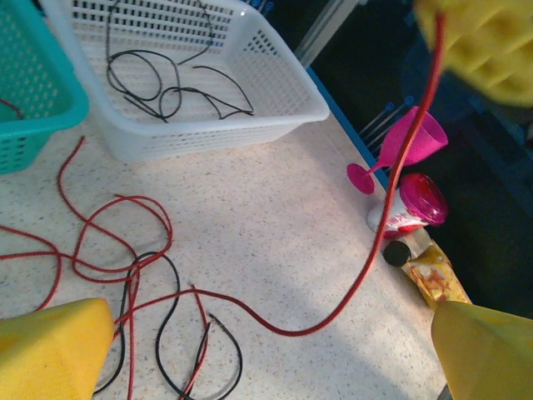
1. How far would my fingertips travel in a straight line to get to the teal basket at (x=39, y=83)?
325 mm.
